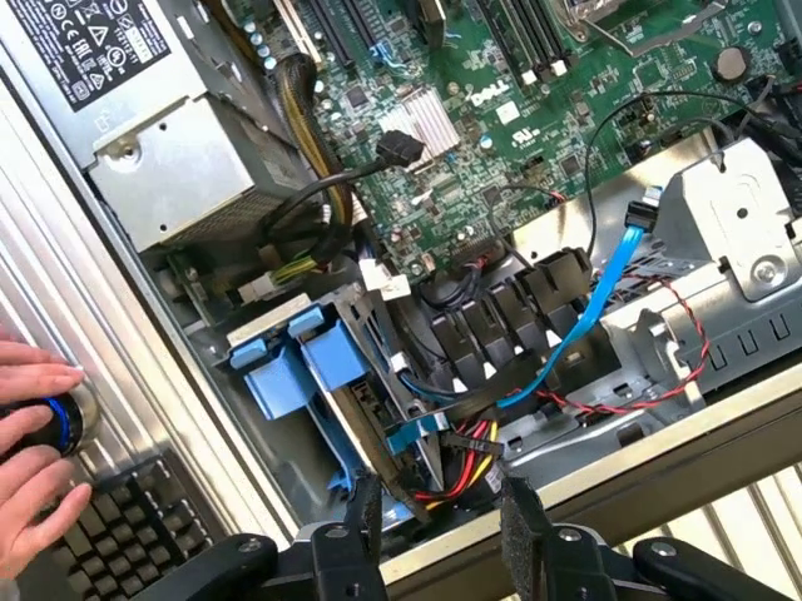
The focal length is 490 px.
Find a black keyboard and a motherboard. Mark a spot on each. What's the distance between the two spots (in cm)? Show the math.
Black keyboard: at (148, 520), depth ≈ 38.9 cm
Motherboard: at (505, 84), depth ≈ 34.2 cm
Offset in the image plane ≈ 42.6 cm
Depth offset = 38.9 - 34.2 = 4.7 cm
Straight-line distance = √(offset in the image plane² + depth offset²) = √(42.6² + 4.7²) = 42.9 cm
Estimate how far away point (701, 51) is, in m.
0.334
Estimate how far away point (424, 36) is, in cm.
30.0
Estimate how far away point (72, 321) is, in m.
0.403
